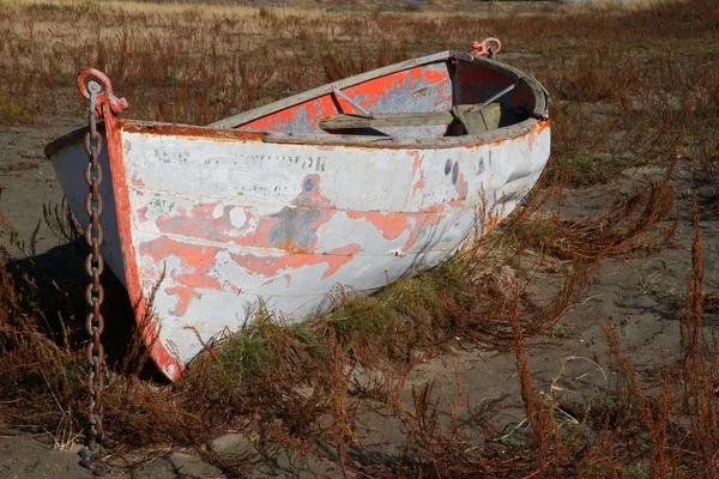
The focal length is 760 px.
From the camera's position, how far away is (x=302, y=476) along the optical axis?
2986 millimetres

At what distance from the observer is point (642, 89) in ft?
31.2

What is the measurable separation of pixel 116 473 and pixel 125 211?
3.39 ft

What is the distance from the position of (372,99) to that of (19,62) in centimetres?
658

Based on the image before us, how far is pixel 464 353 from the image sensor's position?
3980mm

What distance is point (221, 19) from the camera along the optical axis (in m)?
18.9

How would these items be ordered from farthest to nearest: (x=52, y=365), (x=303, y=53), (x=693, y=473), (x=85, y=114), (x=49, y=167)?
(x=303, y=53), (x=85, y=114), (x=49, y=167), (x=52, y=365), (x=693, y=473)

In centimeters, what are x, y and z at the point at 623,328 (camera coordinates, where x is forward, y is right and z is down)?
(426, 148, 50)

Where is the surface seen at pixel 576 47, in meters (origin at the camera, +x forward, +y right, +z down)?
(15.42, 4.42, -3.91)

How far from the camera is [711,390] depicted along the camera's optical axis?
253 centimetres

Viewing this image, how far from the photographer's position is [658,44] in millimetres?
15102

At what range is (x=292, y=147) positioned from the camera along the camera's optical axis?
328 cm

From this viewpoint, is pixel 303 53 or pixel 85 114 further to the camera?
pixel 303 53

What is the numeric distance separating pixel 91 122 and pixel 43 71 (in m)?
8.07

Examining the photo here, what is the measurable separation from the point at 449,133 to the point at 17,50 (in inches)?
321

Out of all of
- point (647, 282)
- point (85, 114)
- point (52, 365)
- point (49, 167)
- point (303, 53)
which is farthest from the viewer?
point (303, 53)

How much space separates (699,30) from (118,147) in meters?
16.9

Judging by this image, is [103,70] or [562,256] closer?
[562,256]

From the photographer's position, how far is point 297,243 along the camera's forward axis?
137 inches

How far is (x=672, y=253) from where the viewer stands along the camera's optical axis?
5215 millimetres

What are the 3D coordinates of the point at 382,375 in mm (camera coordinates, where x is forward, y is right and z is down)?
(3713, 114, 665)

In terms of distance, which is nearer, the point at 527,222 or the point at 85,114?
the point at 527,222

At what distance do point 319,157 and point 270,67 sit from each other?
7466 mm
